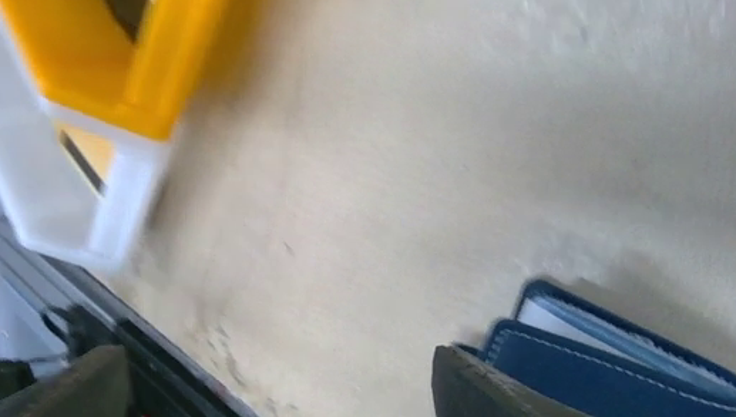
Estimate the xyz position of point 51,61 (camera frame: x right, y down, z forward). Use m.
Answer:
(-0.164, -0.076, 0.307)

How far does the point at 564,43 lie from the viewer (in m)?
0.219

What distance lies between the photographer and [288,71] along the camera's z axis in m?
0.304

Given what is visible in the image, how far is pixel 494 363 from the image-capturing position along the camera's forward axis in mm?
200

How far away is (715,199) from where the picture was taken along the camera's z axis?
0.645 feet

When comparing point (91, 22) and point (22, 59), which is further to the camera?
point (91, 22)

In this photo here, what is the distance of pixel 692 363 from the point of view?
0.197m

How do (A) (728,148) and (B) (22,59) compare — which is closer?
(A) (728,148)

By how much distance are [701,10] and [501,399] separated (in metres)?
0.142

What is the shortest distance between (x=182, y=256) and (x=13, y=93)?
0.181 metres

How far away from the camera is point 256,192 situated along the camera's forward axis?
0.333m

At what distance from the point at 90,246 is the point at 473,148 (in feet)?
0.840

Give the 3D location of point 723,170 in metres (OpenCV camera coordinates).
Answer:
(0.102, -0.010, 0.194)

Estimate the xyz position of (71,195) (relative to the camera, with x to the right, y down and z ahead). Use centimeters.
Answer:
(-20.3, -0.9, 40.3)

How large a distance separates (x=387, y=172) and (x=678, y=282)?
118 mm

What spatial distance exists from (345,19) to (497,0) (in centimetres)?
7.3

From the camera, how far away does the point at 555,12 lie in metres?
0.220

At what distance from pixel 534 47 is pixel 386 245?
102 mm

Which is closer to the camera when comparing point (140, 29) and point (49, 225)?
point (140, 29)

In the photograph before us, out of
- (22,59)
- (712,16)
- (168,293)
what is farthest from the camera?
(168,293)

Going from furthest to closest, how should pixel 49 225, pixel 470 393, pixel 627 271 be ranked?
pixel 49 225
pixel 627 271
pixel 470 393

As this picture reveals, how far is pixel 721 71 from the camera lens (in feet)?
0.630

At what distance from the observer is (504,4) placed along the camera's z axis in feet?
0.756
